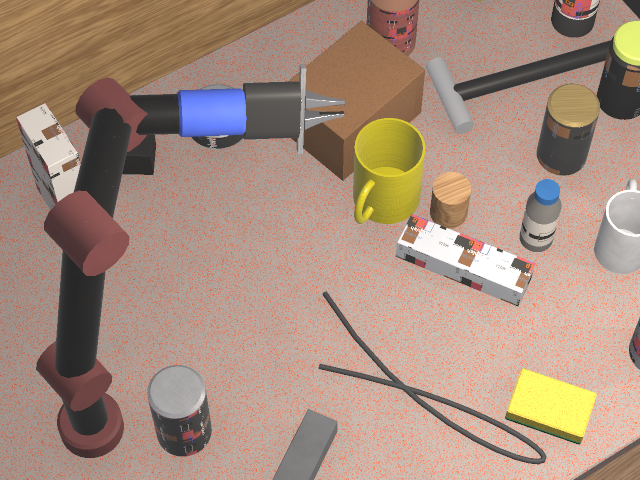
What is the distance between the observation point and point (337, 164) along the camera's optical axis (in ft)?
6.653

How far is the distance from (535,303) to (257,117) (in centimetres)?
46.1

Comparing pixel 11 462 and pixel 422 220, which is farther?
pixel 422 220

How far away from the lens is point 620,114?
81.96 inches

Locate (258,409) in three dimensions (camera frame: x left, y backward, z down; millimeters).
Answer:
(74, -1890, 204)

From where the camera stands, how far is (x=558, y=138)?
1.982 metres

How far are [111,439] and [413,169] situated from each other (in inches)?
19.24

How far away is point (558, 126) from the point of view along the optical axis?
1962 mm

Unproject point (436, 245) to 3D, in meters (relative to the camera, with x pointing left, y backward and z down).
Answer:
(-0.145, -1.959, 0.007)

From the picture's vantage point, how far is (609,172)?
205.7cm

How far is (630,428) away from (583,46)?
566mm

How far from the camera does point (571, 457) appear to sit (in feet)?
6.102

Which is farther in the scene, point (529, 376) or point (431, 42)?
point (431, 42)

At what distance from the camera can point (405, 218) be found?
2.020 meters

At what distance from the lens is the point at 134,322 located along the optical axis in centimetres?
194.8

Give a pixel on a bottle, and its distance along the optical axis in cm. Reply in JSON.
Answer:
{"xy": [541, 216], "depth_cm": 192.4}

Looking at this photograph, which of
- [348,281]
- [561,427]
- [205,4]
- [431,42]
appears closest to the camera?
[561,427]

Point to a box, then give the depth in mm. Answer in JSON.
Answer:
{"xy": [465, 260], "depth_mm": 1948}

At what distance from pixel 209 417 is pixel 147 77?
723 millimetres
